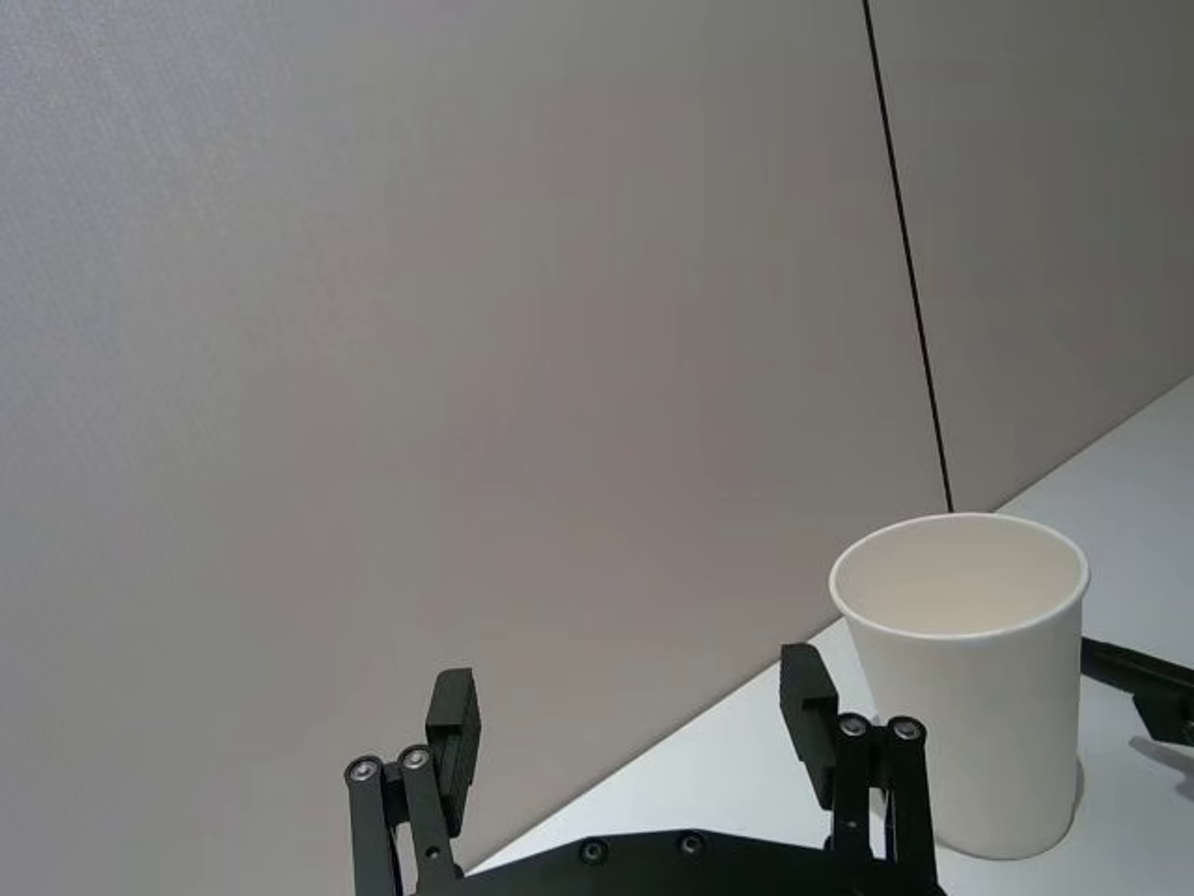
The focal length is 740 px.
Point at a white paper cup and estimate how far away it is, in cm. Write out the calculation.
Position in the image: (959, 605)
Endpoints: (945, 842), (963, 514)
Span in the image = √((963 - 945)² + (842 - 514)²) = 328 px
Physical span ≈ 13.3 cm
Distance from the camera = focal length × physical span / span in the image = 740 × 13.3 / 328 = 30.0 cm
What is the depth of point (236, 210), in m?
0.273
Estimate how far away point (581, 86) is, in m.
0.333
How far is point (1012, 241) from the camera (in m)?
0.488
